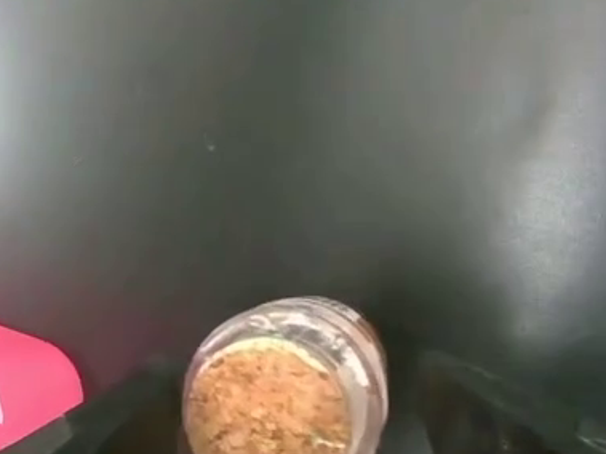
1. How far is the small pale-topped spice jar @ (285, 386) from the end of the gripper fingers (centimetres)?
1.6
